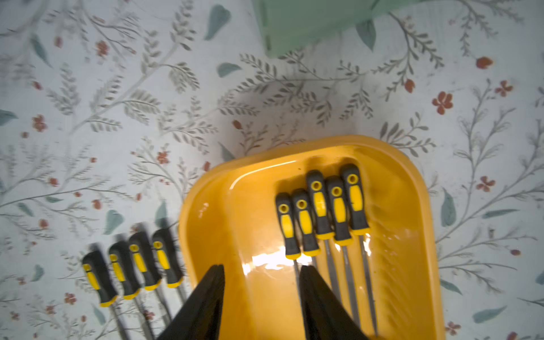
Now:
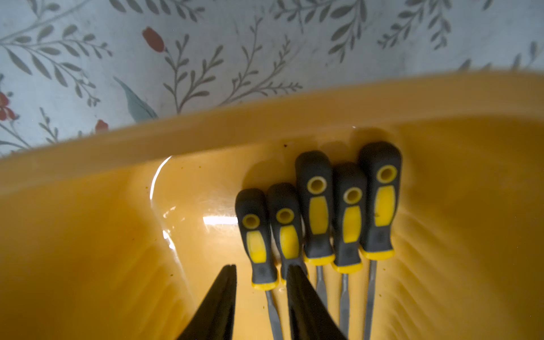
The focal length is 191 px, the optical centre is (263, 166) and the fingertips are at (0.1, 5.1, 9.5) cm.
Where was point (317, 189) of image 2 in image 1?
[317, 188]
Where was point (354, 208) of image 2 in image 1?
[338, 199]
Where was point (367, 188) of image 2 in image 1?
[344, 187]
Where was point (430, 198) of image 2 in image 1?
[380, 191]
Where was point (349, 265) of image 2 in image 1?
[344, 239]
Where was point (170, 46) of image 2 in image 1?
[244, 126]
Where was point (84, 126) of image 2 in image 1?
[198, 165]
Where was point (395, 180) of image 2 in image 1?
[358, 182]
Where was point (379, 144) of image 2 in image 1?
[347, 164]
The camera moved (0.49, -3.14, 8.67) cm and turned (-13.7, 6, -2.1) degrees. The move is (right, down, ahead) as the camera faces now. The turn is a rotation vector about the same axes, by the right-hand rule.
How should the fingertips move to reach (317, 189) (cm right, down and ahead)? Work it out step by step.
Same point in image 1: (317, 188)
Lens distortion: small
Without the rotation = (317, 188) rotated by (13.7, -6, 2.1) degrees = (296, 144)
Parallax in y = 144 - 189 = -45 px
Pixels from centre = 144 - 166 = -22 px
Depth = (focal length · move down - pixels from centre · move ahead) / parallax = (191 · (-3.14) - (-22) · 8.67) / (-45) = (-599.74 - (-190.74)) / (-45) = -409 / (-45) = 9.1 cm
Right of the camera = (x - centre x) · depth / focal length = (317 - 263) · 9.1 / 191 = 2.6 cm
Down from the camera = (y - centre y) · depth / focal length = (189 - 166) · 9.1 / 191 = 1.1 cm
Offset = (right, down, depth) - fingertips = (2.6, 1.1, 9.1) - (0.1, 5.1, 9.5) = (2.5, -4.0, -0.4) cm
Between the fingers? no
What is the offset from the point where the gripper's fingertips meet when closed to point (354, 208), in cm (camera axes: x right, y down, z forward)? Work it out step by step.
Same point in image 1: (338, 199)
Lens distortion: small
Without the rotation = (338, 199) rotated by (13.7, -6, 2.1) degrees = (314, 155)
Parallax in y = 155 - 208 = -53 px
Pixels from centre = 155 - 166 = -11 px
Depth = (focal length · move down - pixels from centre · move ahead) / parallax = (191 · (-3.14) - (-11) · 8.67) / (-53) = (-599.74 - (-95.37)) / (-53) = -504.37 / (-53) = 9.5 cm
Right of the camera = (x - centre x) · depth / focal length = (354 - 263) · 9.5 / 191 = 4.5 cm
Down from the camera = (y - centre y) · depth / focal length = (208 - 166) · 9.5 / 191 = 2.1 cm
Offset = (right, down, depth) - fingertips = (4.5, 2.1, 9.5) - (0.1, 5.1, 9.5) = (4.4, -3.0, 0.0) cm
Between the fingers? no
